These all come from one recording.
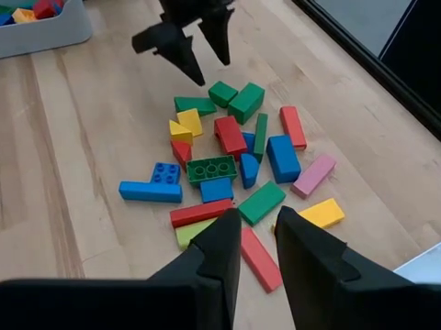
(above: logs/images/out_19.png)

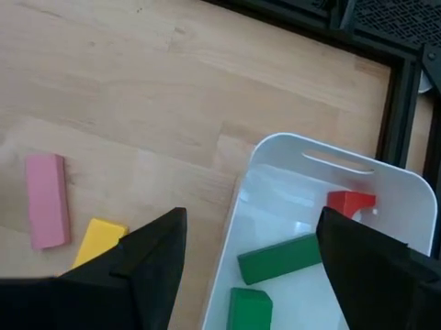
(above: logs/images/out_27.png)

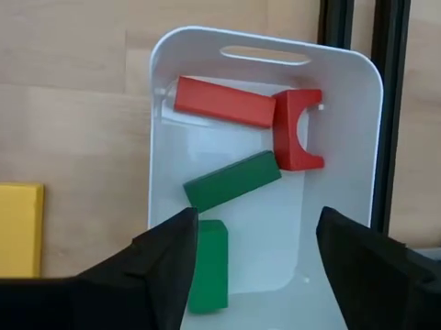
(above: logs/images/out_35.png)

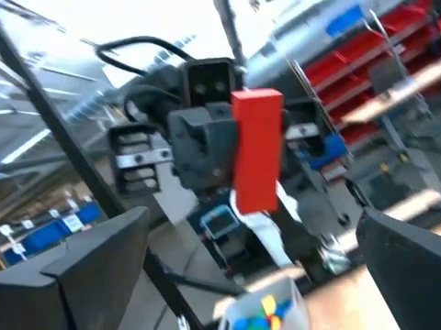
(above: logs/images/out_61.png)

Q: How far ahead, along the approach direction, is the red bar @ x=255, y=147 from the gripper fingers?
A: 7.5 cm
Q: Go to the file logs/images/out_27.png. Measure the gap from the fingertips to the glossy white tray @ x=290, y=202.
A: 17.5 cm
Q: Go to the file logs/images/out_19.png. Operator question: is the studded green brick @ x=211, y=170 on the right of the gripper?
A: no
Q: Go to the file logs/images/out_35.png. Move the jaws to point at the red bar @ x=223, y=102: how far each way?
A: 1.8 cm to the left / 2.2 cm up
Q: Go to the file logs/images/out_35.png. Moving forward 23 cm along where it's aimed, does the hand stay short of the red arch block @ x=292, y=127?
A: no
